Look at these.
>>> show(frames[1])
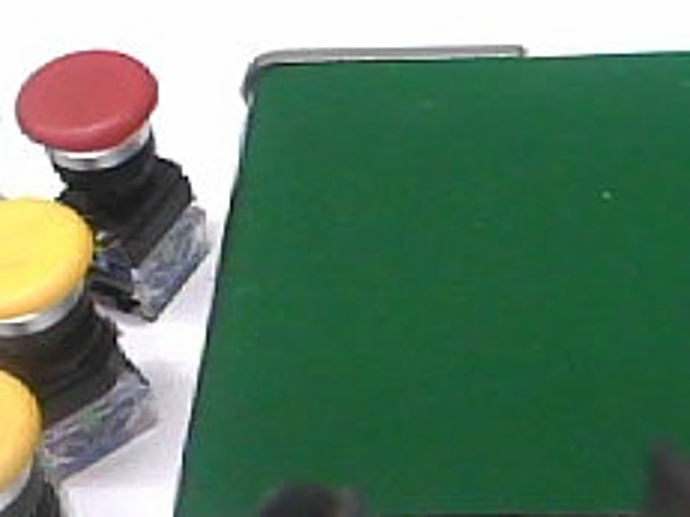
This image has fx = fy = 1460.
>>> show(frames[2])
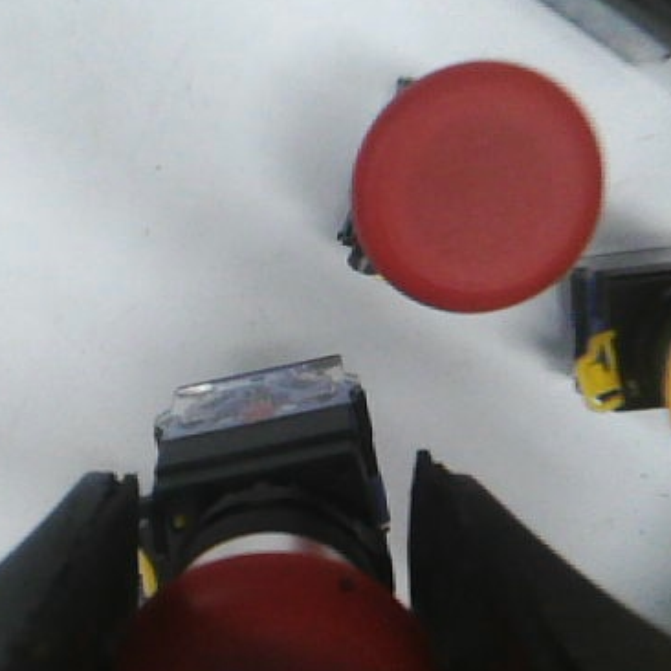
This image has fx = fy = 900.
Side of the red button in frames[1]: left.
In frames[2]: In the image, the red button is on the right.
